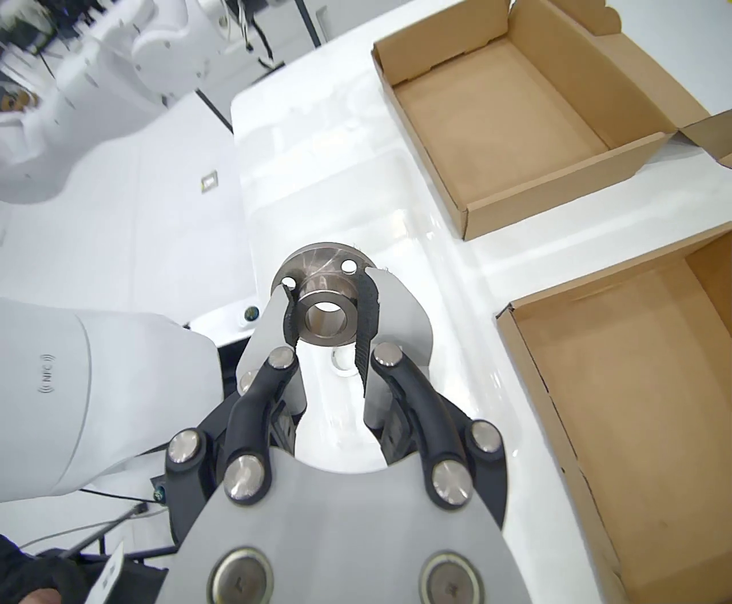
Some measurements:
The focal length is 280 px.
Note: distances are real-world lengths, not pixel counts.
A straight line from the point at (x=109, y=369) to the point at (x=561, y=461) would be 46.7 cm long.
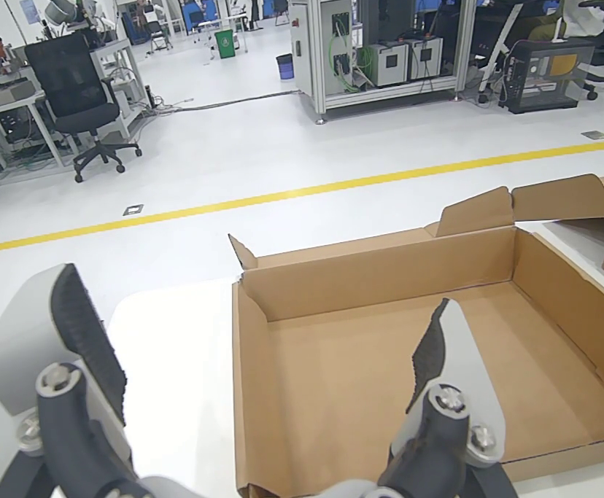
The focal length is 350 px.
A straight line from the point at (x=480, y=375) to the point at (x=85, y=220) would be 262.1 cm long.
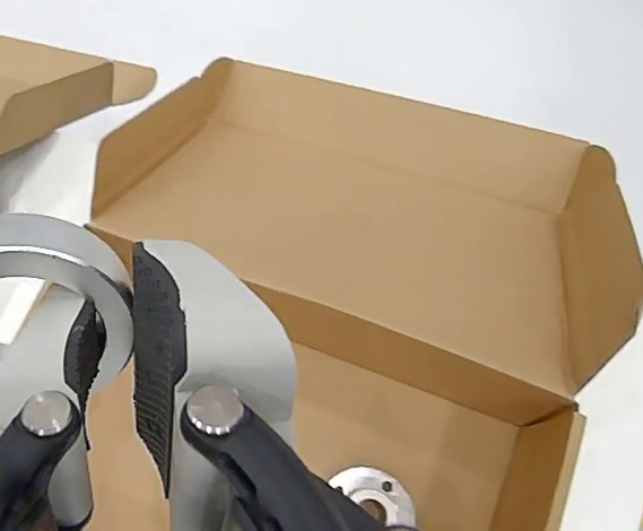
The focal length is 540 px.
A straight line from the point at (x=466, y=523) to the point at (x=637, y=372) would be 15.2 cm long.
